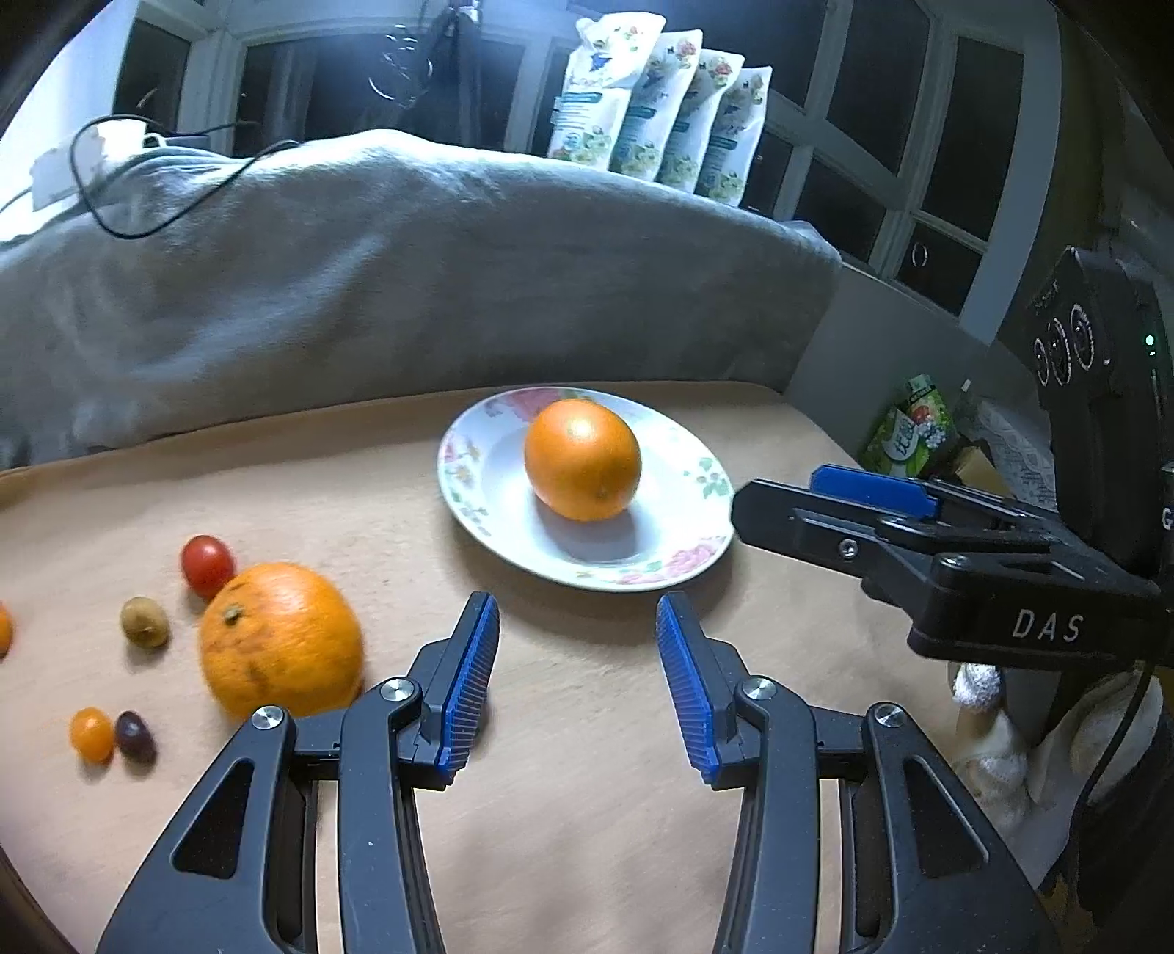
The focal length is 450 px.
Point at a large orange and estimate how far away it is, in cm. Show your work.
Position in the image: (580, 448)
Opposite edges: (582, 399), (582, 521)
Size in pixels = 521 − 399 = 122 px
Real size ≈ 6.7 cm
Distance from the camera = focal length × real size ÷ size in pixels = 450 × 6.7 ÷ 122 = 24.7 cm
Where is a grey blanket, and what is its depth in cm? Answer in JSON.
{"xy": [360, 266], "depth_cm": 21.9}
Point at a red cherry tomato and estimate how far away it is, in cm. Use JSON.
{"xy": [205, 561], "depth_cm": 16.4}
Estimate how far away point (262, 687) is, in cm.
11.6
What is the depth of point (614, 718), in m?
0.182
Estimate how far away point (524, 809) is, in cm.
14.3
